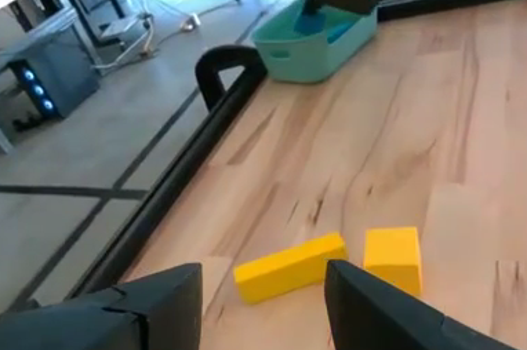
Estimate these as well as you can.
Prompt: With x counting up from the image's left edge, would assigning the cube near [392, 255]'s x to the bar by mistake give an x that is too small or too large?
Response: too large

Prompt: If a line-scan sensor read this frame column by column starting from the right edge, which would it capture first, the cube near [392, 255] or the bar?
Response: the cube

